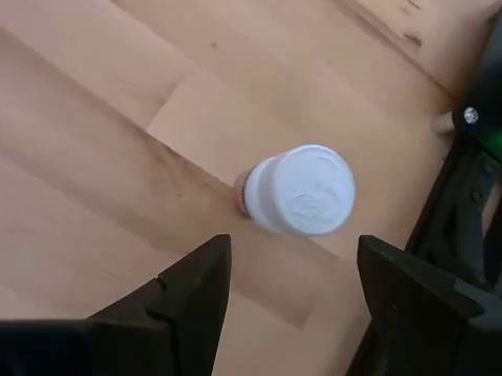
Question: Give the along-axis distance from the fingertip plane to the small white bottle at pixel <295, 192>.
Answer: 1.0 cm.

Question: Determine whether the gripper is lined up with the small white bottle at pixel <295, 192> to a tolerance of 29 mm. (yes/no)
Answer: Yes.

